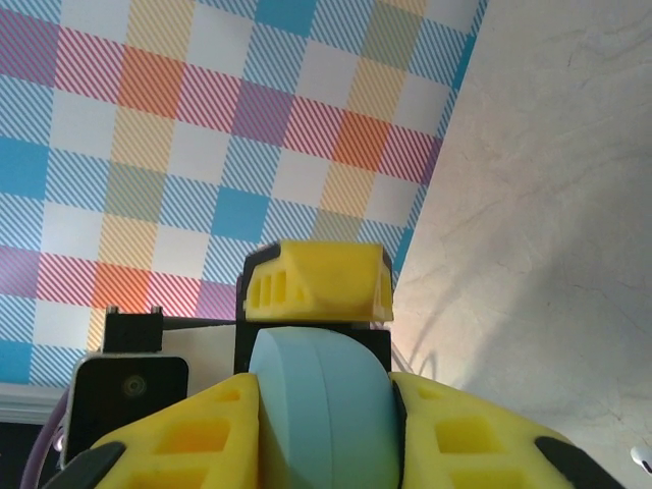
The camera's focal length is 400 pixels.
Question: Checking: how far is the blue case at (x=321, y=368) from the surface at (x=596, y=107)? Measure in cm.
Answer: 43.4 cm.

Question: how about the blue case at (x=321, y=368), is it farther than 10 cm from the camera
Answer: No.

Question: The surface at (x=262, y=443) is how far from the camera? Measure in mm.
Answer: 77 mm.

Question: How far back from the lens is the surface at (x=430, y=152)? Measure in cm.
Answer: 72.6 cm.

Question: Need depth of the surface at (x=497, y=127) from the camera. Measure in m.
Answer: 0.528 m.

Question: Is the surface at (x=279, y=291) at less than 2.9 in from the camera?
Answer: No.

